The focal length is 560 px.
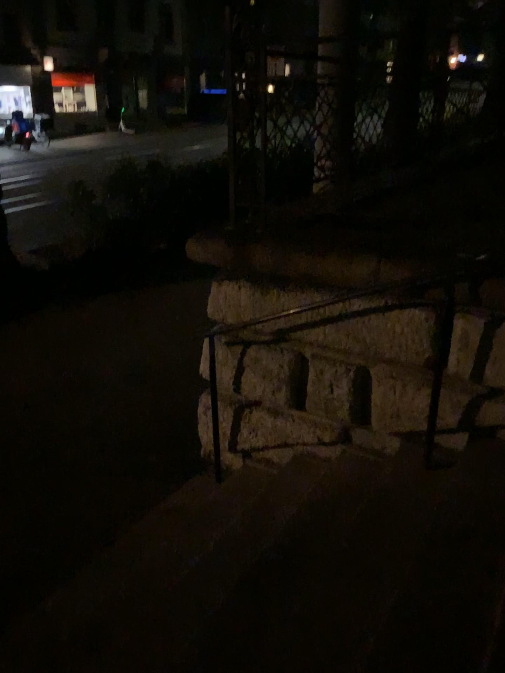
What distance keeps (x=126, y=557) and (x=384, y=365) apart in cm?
172

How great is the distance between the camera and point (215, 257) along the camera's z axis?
328 cm

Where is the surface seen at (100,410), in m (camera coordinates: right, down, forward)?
(-1.21, 0.65, 4.46)

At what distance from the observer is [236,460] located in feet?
12.3

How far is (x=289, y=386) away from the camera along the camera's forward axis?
11.1ft

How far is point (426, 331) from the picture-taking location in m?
2.82

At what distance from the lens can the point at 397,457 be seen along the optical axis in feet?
9.91

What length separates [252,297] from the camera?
10.9ft

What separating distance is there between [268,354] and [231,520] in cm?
97

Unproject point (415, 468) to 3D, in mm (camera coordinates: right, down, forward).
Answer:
(845, 715, 2875)

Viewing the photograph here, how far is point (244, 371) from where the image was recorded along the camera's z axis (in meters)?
3.49

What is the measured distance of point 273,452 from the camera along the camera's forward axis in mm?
3561

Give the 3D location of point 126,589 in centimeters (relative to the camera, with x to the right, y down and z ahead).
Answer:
(-60, 125, 268)

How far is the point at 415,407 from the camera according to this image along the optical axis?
299cm
